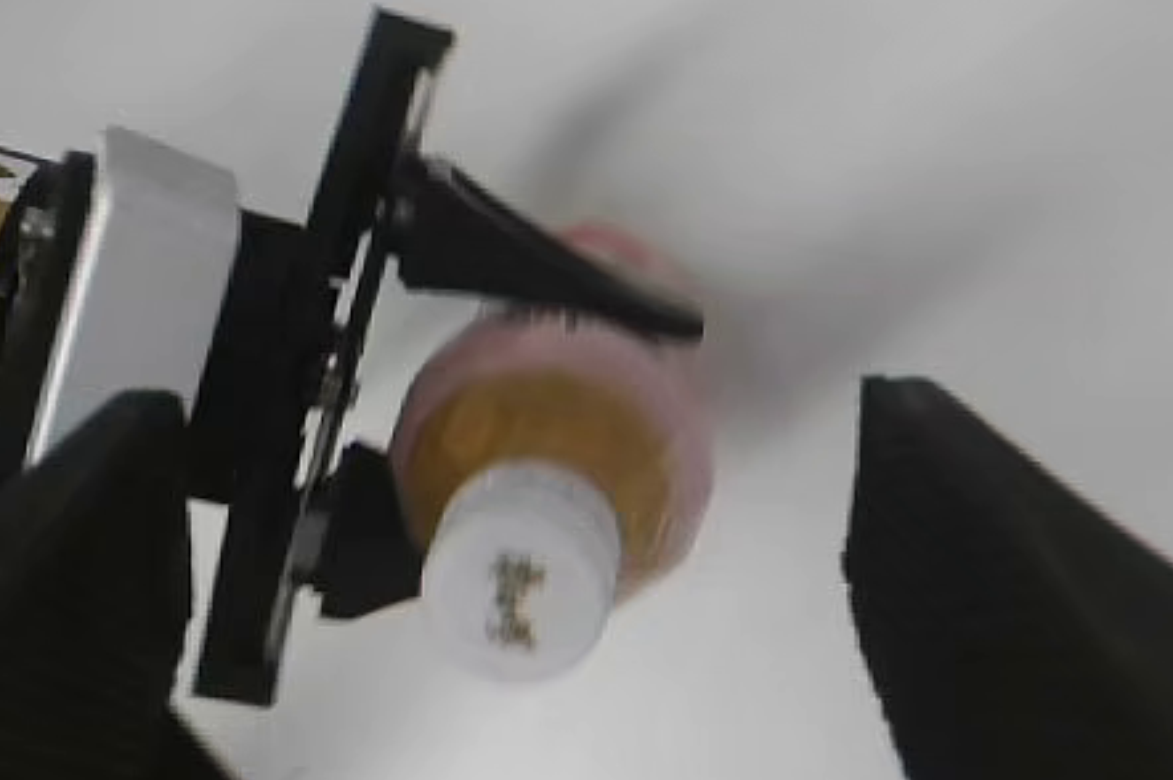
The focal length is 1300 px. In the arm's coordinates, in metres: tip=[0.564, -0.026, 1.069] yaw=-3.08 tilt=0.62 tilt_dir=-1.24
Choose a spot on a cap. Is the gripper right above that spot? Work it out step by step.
Cap: at (521, 574)
Where the gripper would land: (650, 454)
Offset right in the picture ≈ -0.018 m
Offset up in the picture ≈ -0.018 m
Picture right, in the arm's axes = (cos(yaw), sin(yaw)) = (cos(-3.08), sin(-3.08)) = (-0.998, -0.062)
Picture up, in the arm's axes = (-sin(yaw), cos(yaw)) = (0.062, -0.998)
Move = offset right × picture right + offset up × picture up = -0.018 × (-0.998, -0.062) + (-0.018) × (0.062, -0.998) = (0.017, 0.019) m
Goal = tip + move = (0.564, -0.026) + (0.017, 0.019) = (0.581, -0.007) m
Distance to move = √(0.017² + 0.019²) = 0.025 m
Lined up (within 0.02 m)? 0.025 ≥ 0.02, so no
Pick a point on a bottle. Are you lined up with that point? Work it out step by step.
Bottle: at (571, 417)
Where the gripper would land: (650, 454)
Offset right in the picture ≈ -0.016 m
Offset up in the picture ≈ 0.007 m
Picture right, in the arm's axes = (cos(yaw), sin(yaw)) = (cos(-3.08), sin(-3.08)) = (-0.998, -0.062)
Picture up, in the arm's axes = (-sin(yaw), cos(yaw)) = (0.062, -0.998)
Move = offset right × picture right + offset up × picture up = -0.016 × (-0.998, -0.062) + 0.007 × (0.062, -0.998) = (0.016, -0.006) m
Goal = tip + move = (0.564, -0.026) + (0.016, -0.006) = (0.580, -0.032) m
Distance to move = √(0.016² + (-0.006)²) = 0.017 m
Lined up (within 0.02 m)? 0.017 < 0.02, so yes
